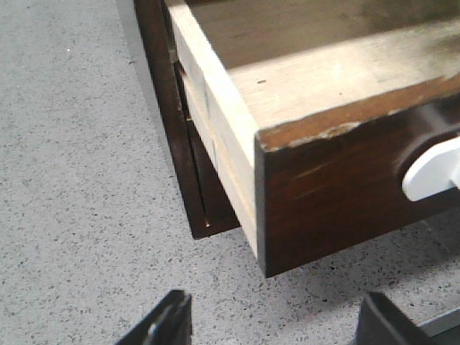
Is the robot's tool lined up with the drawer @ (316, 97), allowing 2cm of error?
no
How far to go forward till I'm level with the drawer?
18cm
